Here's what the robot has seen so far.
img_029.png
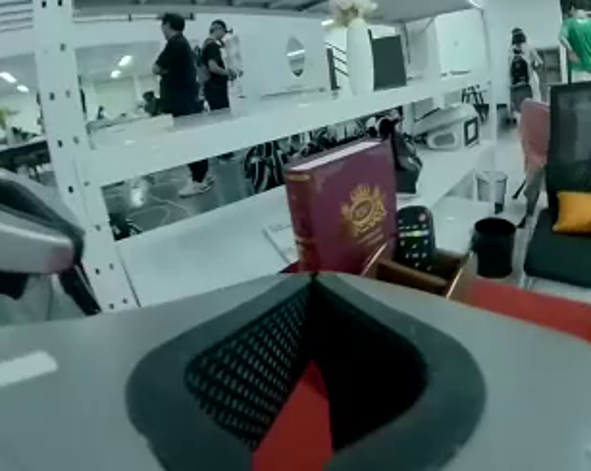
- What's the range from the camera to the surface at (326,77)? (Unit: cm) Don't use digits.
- three hundred fifty-eight centimetres
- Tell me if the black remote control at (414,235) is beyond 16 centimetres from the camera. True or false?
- true
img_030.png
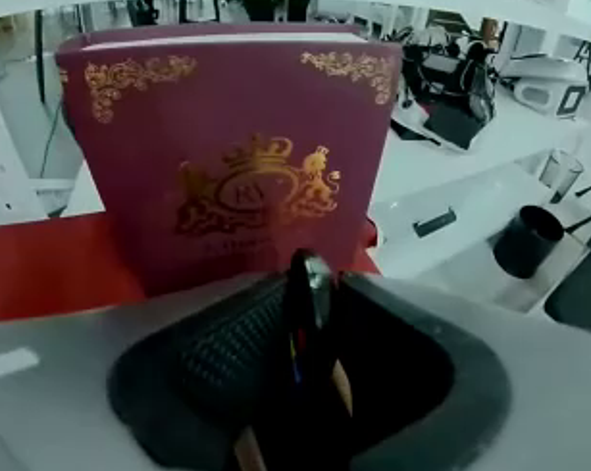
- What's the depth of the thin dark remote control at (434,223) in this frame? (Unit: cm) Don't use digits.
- eighty-two centimetres
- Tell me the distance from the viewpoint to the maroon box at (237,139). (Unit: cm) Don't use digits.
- thirteen centimetres
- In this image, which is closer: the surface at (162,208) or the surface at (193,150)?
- the surface at (193,150)
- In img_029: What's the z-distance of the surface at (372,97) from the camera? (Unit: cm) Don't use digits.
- sixty-four centimetres
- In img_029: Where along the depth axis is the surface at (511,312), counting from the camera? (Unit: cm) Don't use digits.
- thirty-five centimetres
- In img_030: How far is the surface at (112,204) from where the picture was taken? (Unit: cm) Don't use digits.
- fourteen centimetres
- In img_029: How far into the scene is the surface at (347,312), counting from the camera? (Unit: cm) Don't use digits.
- nine centimetres
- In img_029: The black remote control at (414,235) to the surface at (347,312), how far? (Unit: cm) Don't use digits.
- twenty-six centimetres
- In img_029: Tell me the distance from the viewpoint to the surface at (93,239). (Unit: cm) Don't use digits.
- thirty-seven centimetres
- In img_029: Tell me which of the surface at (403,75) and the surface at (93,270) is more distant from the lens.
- the surface at (403,75)
